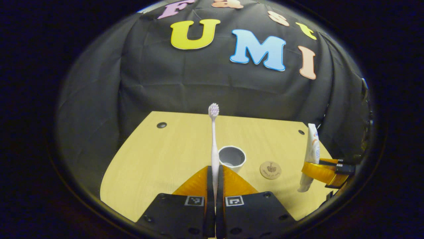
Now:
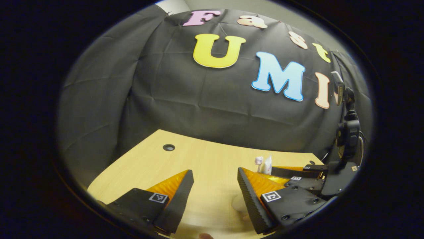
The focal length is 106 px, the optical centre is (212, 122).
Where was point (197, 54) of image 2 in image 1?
[174, 40]
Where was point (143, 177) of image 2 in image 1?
[144, 156]
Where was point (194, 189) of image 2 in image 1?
[184, 155]
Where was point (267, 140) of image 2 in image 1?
[252, 109]
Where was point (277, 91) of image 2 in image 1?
[256, 62]
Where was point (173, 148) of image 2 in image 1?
[165, 125]
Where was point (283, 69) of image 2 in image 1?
[261, 43]
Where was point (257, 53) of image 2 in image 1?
[233, 31]
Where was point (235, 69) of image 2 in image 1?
[213, 47]
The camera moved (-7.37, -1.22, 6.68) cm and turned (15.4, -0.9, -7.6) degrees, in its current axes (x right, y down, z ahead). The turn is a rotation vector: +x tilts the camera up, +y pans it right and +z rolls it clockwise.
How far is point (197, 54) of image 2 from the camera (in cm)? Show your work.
Same point in image 1: (174, 40)
Lens distortion: too large to triangulate
Estimated depth ≈ 54.7 cm
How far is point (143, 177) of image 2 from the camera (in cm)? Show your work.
Same point in image 1: (144, 156)
Lens distortion: too large to triangulate
Estimated depth ≈ 26.4 cm
